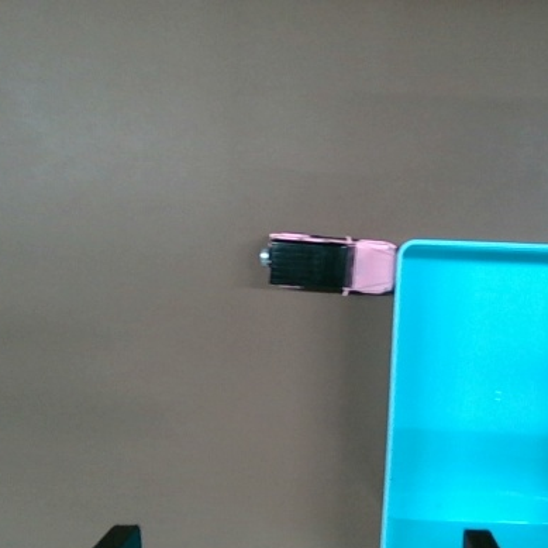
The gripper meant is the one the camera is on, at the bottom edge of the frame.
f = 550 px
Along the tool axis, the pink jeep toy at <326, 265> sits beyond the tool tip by 36 cm.
